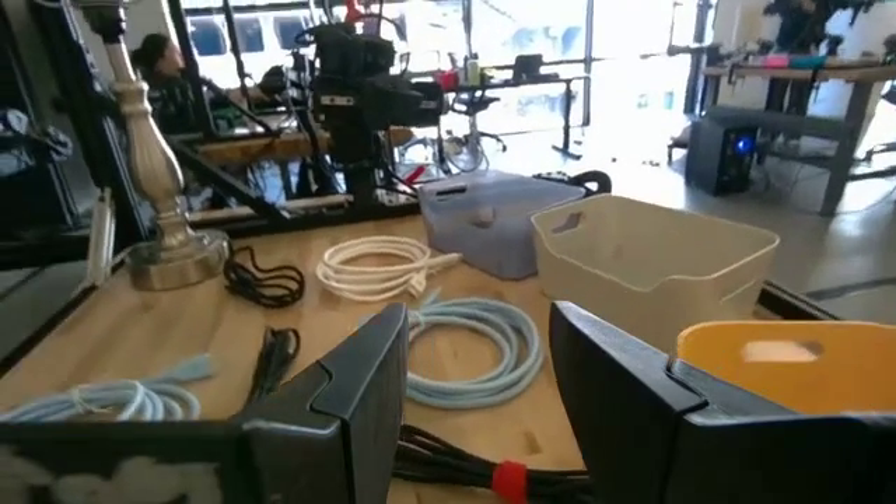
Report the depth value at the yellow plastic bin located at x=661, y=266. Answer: 49.7 centimeters.
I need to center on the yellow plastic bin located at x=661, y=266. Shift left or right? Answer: Right.
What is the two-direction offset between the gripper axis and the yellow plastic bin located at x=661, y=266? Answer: Right by 22.6 centimeters, down by 13.7 centimeters.
